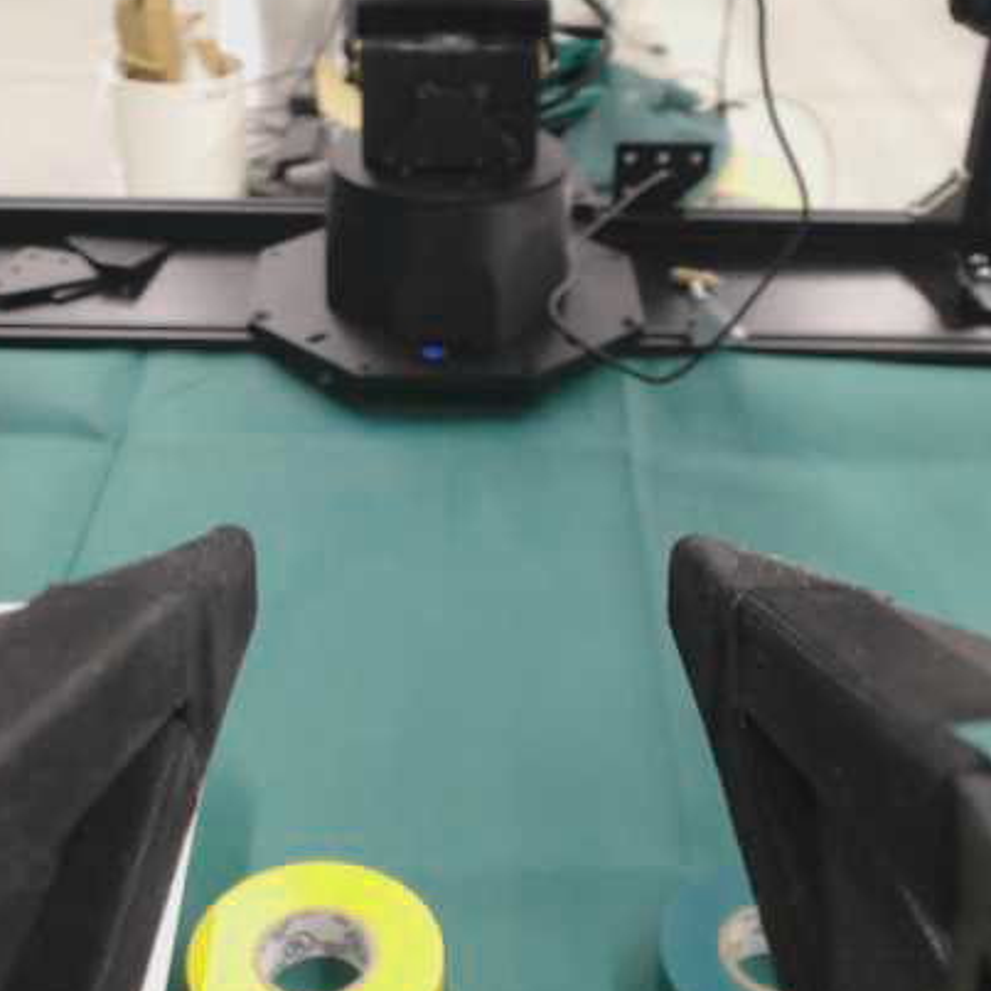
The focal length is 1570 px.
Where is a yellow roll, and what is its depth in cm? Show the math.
Pixel: (291, 915)
Edge pixels: (190, 946), (441, 946)
Span in the image = 441 - 190 = 251 px
Actual span: about 7.3 cm
Depth = focal length * actual span / span in the image = 1570 * 7.3 / 251 = 45.7 cm
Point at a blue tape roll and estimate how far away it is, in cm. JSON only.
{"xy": [714, 940], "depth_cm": 46.5}
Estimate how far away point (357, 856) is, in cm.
51.4
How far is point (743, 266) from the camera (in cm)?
91.2
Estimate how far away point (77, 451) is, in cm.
73.3
